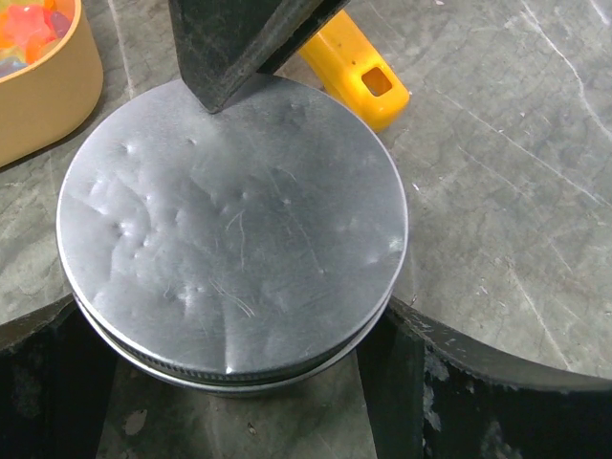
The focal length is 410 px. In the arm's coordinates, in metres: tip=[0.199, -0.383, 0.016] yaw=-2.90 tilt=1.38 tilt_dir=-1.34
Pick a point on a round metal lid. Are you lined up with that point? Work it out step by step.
Round metal lid: at (232, 220)
Where the gripper would land if lowered straight down: (241, 280)
Error right in the image ≈ -0.004 m
Error up in the image ≈ -0.008 m (measured parallel to the ground, though from here the point appears above the landing spot)
Image right, in the arm's axes = (cos(yaw), sin(yaw)) = (cos(-2.90), sin(-2.90)) = (-0.971, -0.239)
Image up, in the arm's axes = (-sin(yaw), cos(yaw)) = (0.239, -0.971)
Move = error right × image right + error up × image up = -0.004 × (-0.971, -0.239) + (-0.008) × (0.239, -0.971) = (0.002, 0.009) m
New position = tip + move = (0.199, -0.383) + (0.002, 0.009) = (0.201, -0.374) m
Length of the move = √(0.002² + 0.009²) = 0.009 m
Lined up (within 0.02 m)? 0.009 < 0.02, so yes
